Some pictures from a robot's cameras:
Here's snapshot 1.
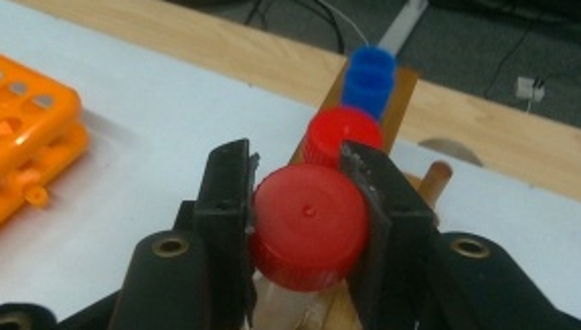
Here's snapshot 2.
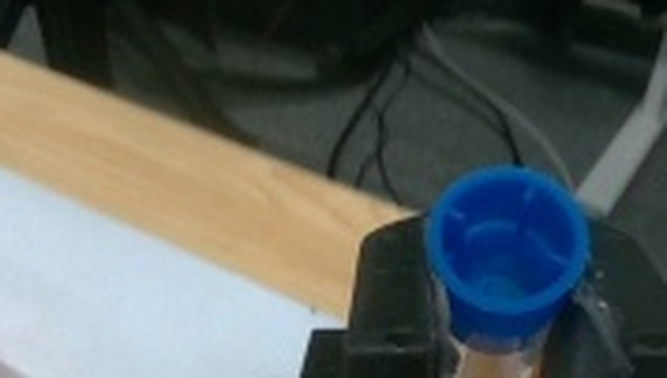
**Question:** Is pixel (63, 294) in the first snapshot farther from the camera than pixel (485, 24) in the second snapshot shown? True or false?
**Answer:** false

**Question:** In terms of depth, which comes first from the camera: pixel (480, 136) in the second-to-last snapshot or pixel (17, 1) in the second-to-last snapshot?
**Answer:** pixel (480, 136) in the second-to-last snapshot

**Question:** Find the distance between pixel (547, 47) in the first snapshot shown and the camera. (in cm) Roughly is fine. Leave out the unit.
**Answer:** 153

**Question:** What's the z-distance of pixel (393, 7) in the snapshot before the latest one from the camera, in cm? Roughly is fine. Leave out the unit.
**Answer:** 165

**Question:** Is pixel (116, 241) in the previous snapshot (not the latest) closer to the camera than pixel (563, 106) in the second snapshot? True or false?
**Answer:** true

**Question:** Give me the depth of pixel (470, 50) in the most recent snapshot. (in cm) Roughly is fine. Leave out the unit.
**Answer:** 184

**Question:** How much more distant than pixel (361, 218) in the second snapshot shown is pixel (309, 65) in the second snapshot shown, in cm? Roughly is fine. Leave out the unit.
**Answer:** 125

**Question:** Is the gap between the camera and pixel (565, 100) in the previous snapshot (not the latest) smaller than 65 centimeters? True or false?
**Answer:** false

